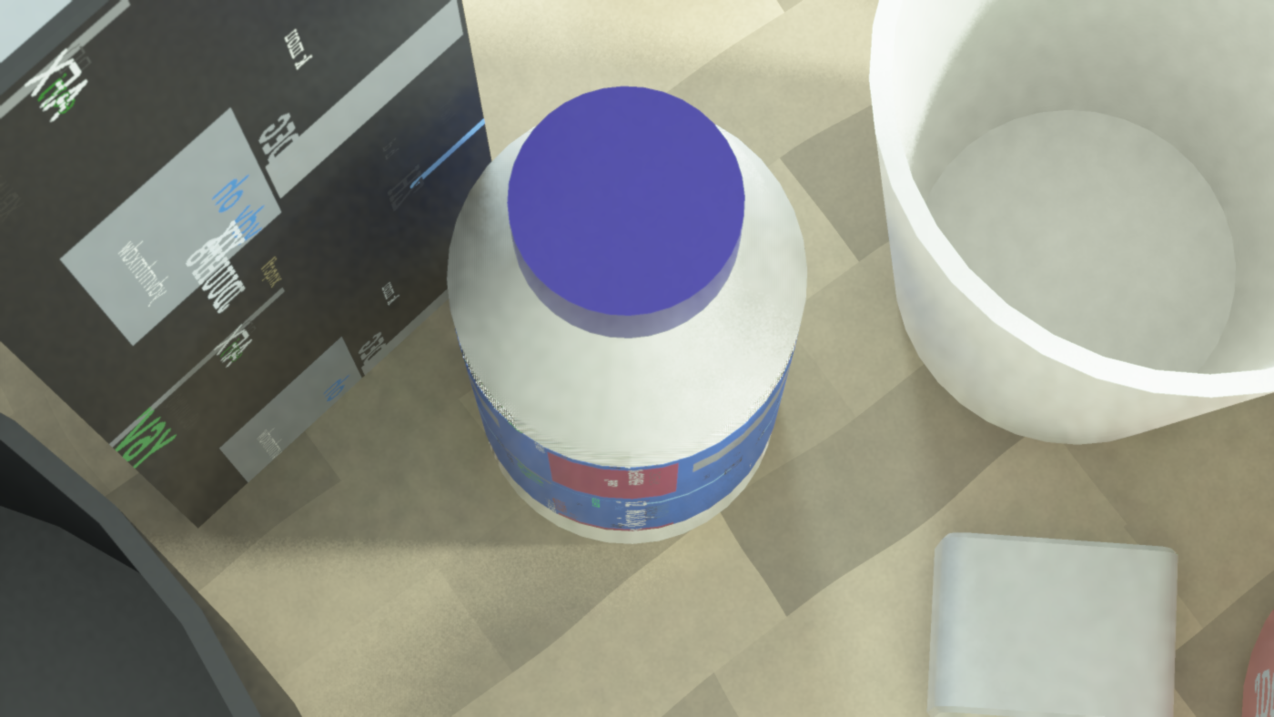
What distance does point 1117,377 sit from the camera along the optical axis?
0.36 meters

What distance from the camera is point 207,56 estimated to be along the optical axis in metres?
0.30

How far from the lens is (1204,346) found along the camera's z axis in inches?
18.18

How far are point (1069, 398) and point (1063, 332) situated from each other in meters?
0.08

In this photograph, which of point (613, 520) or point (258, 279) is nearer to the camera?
point (258, 279)

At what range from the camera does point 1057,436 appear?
1.467 ft

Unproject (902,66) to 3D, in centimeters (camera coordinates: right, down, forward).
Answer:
(3.8, -4.2, 38.5)

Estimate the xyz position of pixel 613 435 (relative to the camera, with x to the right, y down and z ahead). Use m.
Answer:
(-0.003, 0.011, 0.370)

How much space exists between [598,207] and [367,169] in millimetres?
47

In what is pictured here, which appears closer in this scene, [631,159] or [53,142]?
[53,142]

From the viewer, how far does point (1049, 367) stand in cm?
36.5

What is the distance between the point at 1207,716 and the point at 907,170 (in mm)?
138

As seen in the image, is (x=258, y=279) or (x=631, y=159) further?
(x=258, y=279)

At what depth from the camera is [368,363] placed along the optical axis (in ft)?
1.51

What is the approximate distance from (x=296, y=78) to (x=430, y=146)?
0.215ft

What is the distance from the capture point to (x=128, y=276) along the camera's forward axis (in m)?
0.33

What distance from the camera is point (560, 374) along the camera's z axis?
14.25 inches
